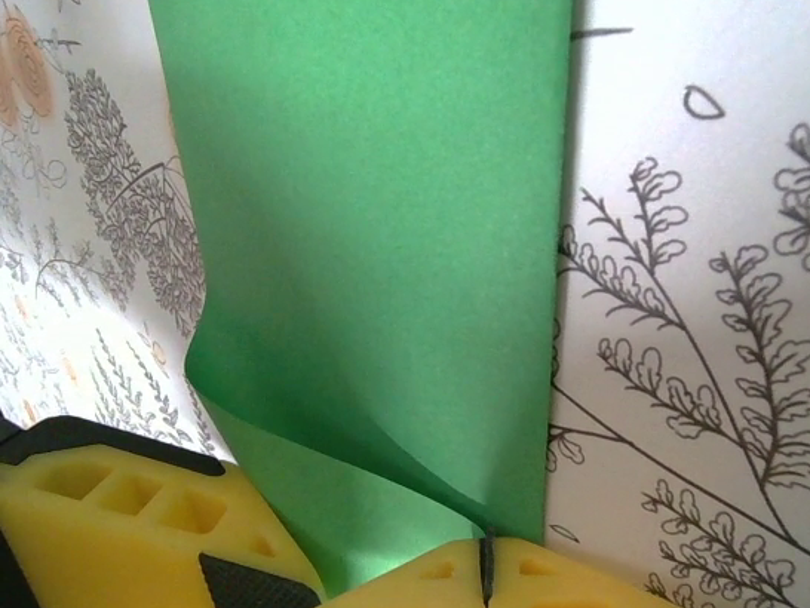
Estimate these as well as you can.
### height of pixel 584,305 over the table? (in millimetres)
0

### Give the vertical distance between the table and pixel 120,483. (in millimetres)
35

